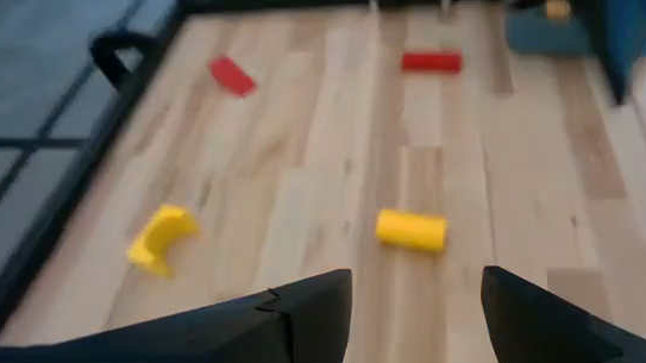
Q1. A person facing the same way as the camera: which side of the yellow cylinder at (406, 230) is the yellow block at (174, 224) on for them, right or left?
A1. left

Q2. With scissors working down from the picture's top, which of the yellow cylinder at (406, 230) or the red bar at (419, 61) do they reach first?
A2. the red bar

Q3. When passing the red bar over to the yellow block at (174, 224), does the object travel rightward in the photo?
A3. no

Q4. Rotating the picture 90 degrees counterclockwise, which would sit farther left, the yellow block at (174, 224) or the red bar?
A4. the red bar

